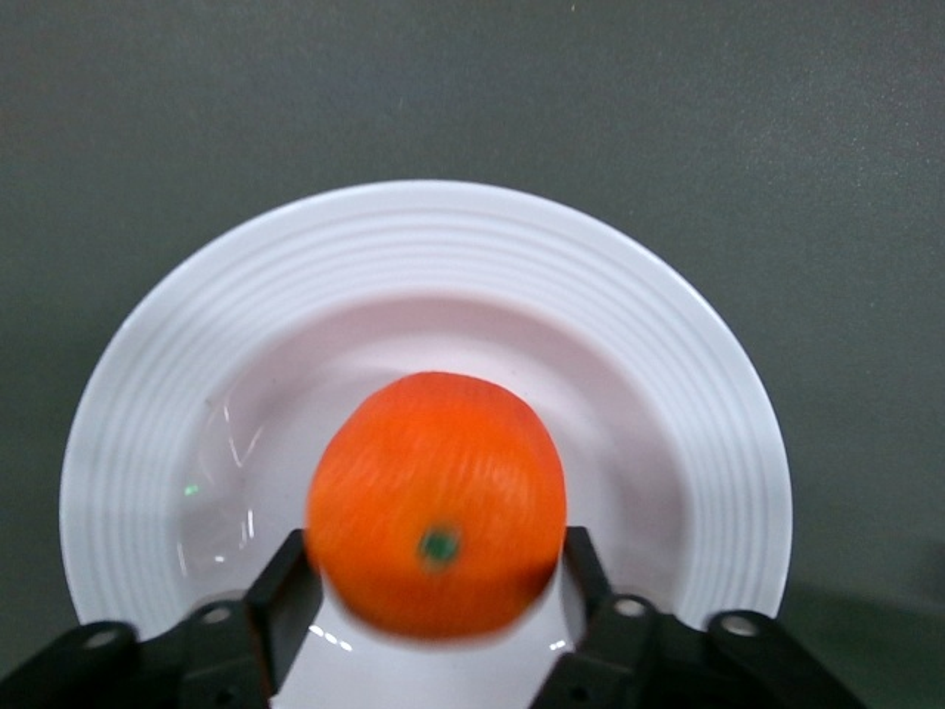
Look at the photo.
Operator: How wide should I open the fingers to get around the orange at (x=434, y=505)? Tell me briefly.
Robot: The width of the orange at (x=434, y=505) is 59 millimeters.
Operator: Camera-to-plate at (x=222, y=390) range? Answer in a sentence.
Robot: Measured from the camera, the plate at (x=222, y=390) is 174 millimeters away.
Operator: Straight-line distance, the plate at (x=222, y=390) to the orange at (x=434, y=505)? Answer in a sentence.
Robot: Measured point to point, the plate at (x=222, y=390) and the orange at (x=434, y=505) are 91 millimeters apart.
